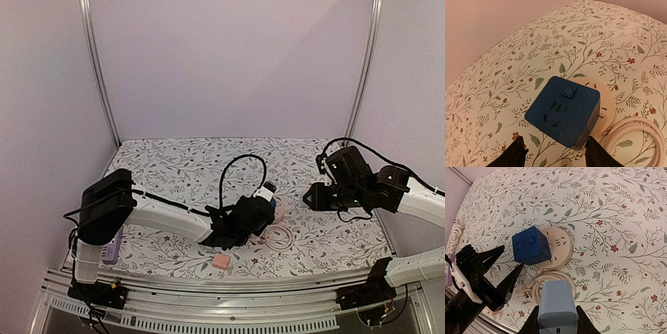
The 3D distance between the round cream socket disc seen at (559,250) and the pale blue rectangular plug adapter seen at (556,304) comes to 19.5 cm.
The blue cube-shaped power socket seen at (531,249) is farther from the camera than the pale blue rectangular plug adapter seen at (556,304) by 14.4 cm.
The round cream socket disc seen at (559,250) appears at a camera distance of 26.5 cm.
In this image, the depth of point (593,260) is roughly 26.6 cm.
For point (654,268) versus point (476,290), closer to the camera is point (476,290).
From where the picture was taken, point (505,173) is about 48.8 cm away.
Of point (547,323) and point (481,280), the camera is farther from point (481,280).
